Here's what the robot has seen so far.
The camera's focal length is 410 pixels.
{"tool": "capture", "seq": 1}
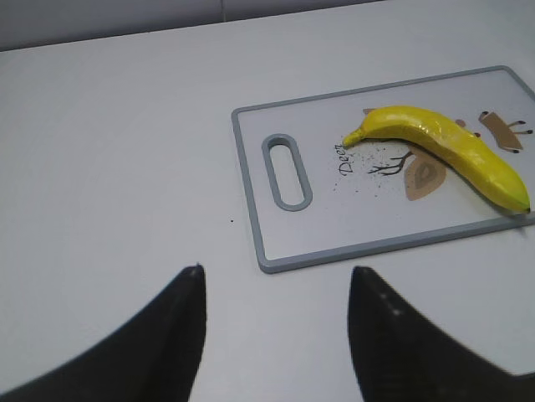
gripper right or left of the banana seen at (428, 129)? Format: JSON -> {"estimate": "left"}
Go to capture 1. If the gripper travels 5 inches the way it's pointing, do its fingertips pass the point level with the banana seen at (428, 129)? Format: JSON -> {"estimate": false}
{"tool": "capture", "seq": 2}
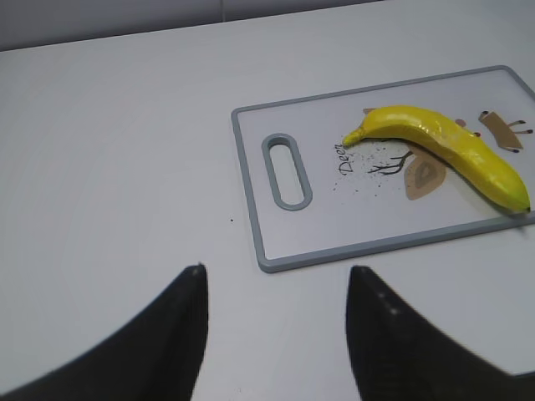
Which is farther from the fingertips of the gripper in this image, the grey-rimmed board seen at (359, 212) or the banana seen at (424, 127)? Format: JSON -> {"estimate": "banana"}
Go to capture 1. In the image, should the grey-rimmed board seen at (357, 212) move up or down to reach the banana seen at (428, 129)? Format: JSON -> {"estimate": "up"}
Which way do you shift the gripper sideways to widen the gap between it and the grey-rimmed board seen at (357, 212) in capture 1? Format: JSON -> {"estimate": "left"}
